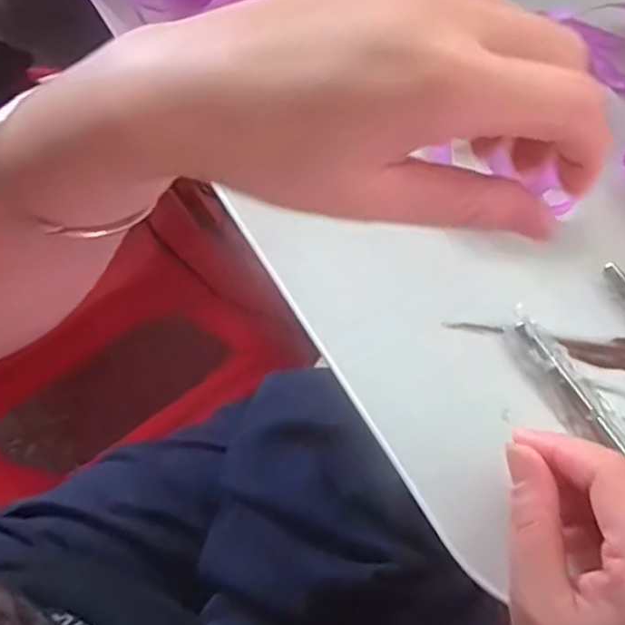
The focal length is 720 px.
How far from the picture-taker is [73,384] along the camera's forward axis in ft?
3.501

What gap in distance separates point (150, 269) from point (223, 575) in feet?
0.931

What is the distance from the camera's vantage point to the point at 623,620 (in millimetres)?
231

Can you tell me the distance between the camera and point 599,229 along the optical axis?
31.9 centimetres

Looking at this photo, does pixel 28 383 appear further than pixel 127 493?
Yes

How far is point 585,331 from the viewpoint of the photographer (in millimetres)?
311

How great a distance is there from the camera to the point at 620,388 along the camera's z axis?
0.304 metres

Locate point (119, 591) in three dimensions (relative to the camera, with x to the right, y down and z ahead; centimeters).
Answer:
(-9.6, 13.9, 40.5)

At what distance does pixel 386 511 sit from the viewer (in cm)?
38.7

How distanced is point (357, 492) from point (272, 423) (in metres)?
0.069

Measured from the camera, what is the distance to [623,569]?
23.3 centimetres

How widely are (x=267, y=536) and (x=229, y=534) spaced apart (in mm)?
31

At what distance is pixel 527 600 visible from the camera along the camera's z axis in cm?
25.1

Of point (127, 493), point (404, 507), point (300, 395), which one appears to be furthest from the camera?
point (127, 493)

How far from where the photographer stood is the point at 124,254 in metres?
0.606

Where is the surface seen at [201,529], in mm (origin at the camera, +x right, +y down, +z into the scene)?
(-64, 129, 471)

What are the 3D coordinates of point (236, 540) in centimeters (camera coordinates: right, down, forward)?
(-4.0, 12.4, 43.0)

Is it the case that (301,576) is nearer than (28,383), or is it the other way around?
(301,576)

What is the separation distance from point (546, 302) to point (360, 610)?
18.0cm

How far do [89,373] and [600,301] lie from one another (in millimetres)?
877

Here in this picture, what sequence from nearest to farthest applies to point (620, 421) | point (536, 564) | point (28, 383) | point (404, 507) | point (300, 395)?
point (536, 564) → point (620, 421) → point (404, 507) → point (300, 395) → point (28, 383)

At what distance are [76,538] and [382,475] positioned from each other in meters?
0.195

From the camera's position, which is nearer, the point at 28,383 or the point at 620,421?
the point at 620,421
